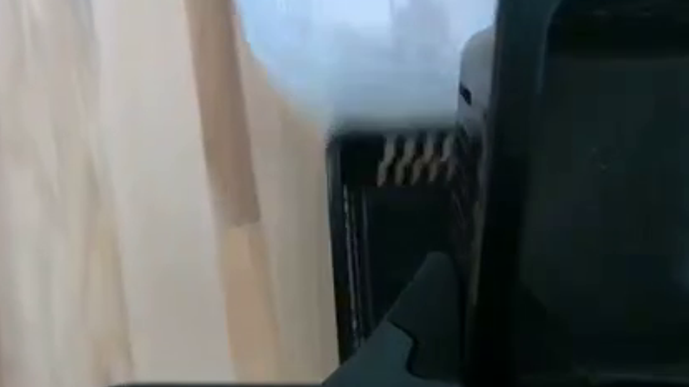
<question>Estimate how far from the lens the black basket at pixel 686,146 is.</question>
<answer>Depth: 11.3 cm.</answer>
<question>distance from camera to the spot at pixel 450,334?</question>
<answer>I'd say 7.3 cm.</answer>
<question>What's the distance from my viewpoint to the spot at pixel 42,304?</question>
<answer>The spot at pixel 42,304 sits about 25.4 cm away.</answer>
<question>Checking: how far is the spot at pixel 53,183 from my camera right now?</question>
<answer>Estimated at 26.3 cm.</answer>
